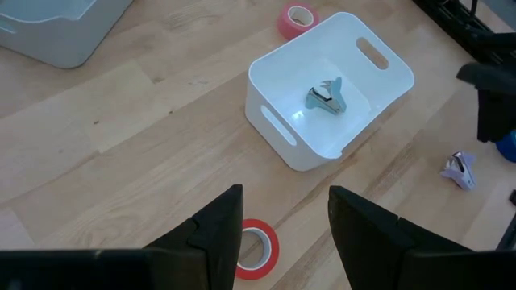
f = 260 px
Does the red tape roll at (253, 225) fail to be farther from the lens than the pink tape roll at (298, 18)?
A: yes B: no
A
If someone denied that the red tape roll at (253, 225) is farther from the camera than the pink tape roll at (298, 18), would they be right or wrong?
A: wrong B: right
B
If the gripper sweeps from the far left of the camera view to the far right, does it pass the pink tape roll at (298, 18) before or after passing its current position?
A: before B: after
B
